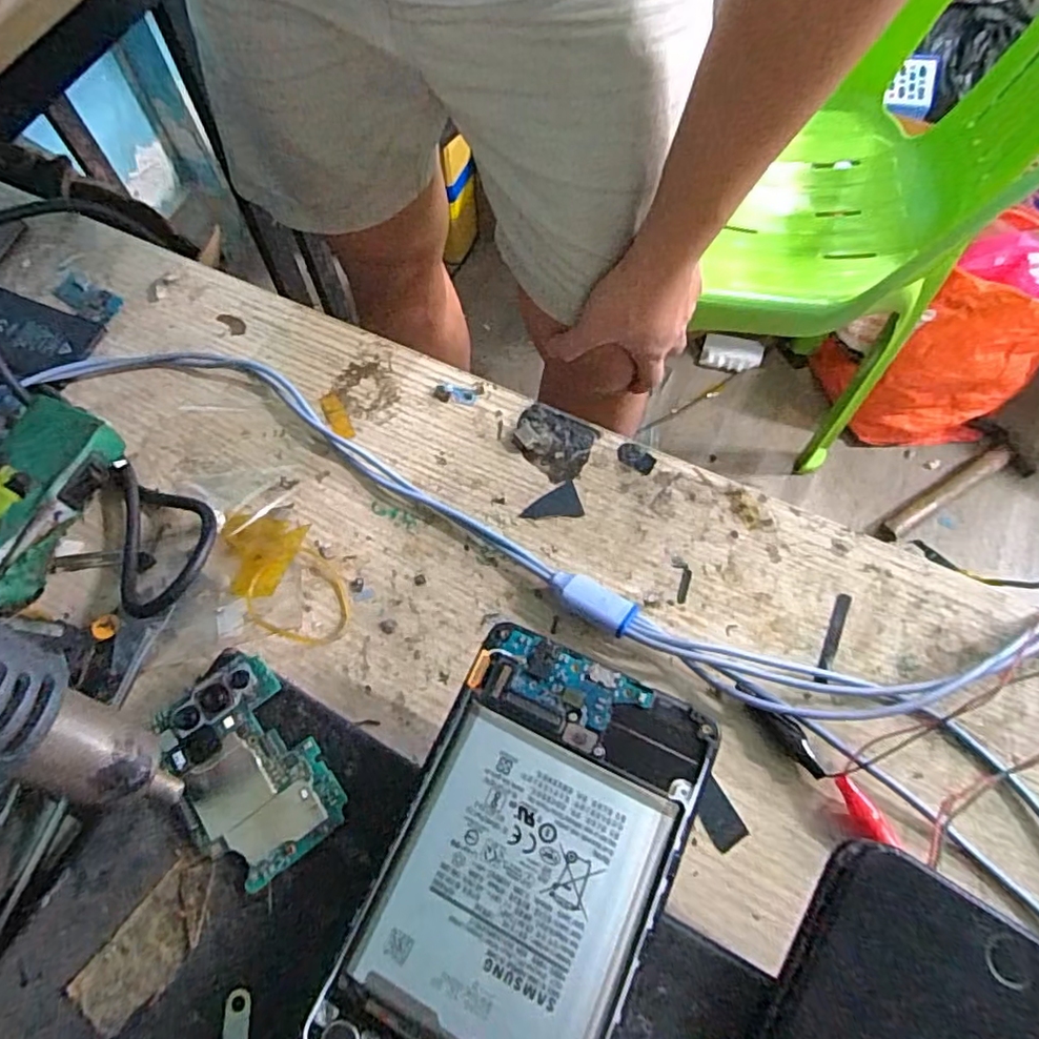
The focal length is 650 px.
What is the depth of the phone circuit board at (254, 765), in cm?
21.2
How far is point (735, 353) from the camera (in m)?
1.161
